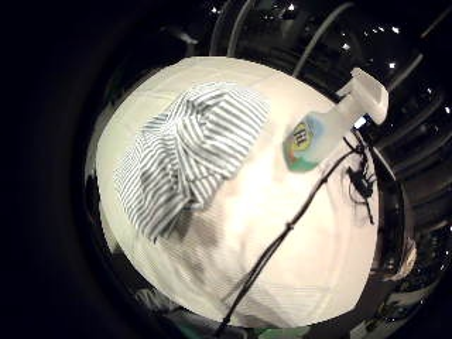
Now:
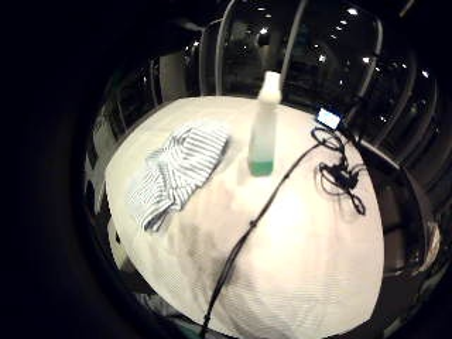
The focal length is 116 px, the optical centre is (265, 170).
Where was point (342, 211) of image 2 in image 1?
[355, 216]
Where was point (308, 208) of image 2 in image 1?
[334, 211]
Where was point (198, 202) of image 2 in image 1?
[225, 199]
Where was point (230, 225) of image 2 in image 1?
[268, 228]
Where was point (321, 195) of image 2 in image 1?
[342, 198]
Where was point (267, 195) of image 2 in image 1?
[303, 197]
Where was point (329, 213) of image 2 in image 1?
[347, 217]
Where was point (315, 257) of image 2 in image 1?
[332, 256]
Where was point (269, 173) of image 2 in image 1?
[306, 170]
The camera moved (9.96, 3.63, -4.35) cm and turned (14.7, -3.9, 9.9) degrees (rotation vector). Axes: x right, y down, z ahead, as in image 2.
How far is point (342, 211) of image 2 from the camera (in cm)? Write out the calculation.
In image 1: (355, 216)
Lens distortion: too large to triangulate
Estimated depth ≈ 23.4 cm
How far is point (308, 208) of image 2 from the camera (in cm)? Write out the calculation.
In image 1: (334, 211)
Lens distortion: too large to triangulate
Estimated depth ≈ 23.3 cm
